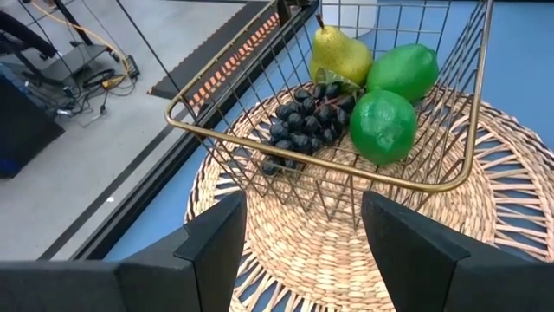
Which is the closer of the two, the surface at 130,47 or the surface at 107,86?
A. the surface at 130,47
B. the surface at 107,86
-> B
Does the surface at 24,118 or the surface at 477,252 sit farther from the camera?
A. the surface at 477,252
B. the surface at 24,118
-> B
is the surface at 71,139 behind the surface at 215,245 depth-wise
A. No
B. Yes
-> B
Checking: how far is the surface at 96,63 from my camera right now?
A. 1.82 m
B. 2.55 m
-> B
The surface at 71,139 is how far from the surface at 107,86?
A. 0.14 m
B. 0.56 m
C. 0.28 m
-> B
Distance between the surface at 215,245 and the surface at 477,252 please
A. 0.03 m
B. 0.04 m
C. 0.06 m
D. 0.02 m
-> C
